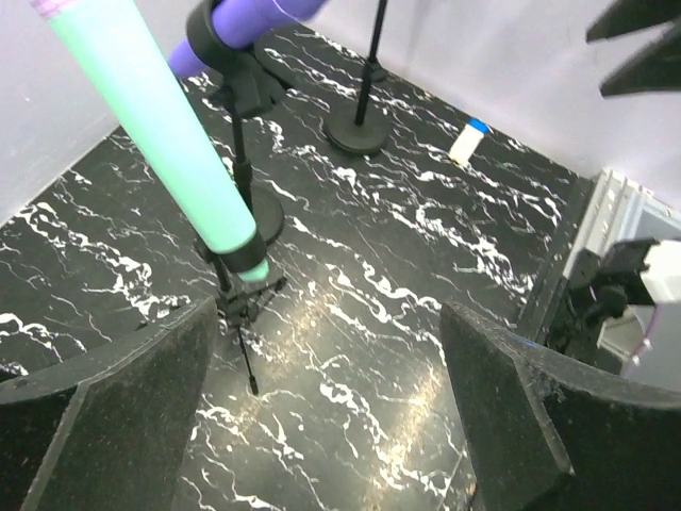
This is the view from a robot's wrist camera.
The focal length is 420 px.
**Question:** Can you tell how far the spot at pixel (202,353) is from the camera? No need to be exact.
**Answer:** Estimated at 5 inches.

**Question:** camera to the spot at pixel (134,306) distance pls
No need to be exact.
**Answer:** The depth is 22 inches.

**Question:** From the spot at pixel (247,260), how far is the spot at pixel (202,353)? No need to be exact.
**Answer:** Straight line: 5 inches.

**Question:** Now find how far the spot at pixel (338,196) is from the spot at pixel (420,447). No need to be exact.
**Answer:** It comes to 15 inches.

**Question:** I want to know how far the spot at pixel (77,339) is from the spot at pixel (140,358). No need to be exact.
**Answer:** Roughly 21 inches.

**Question:** what depth is the spot at pixel (247,260) at
No need to be exact.
**Answer:** About 10 inches.

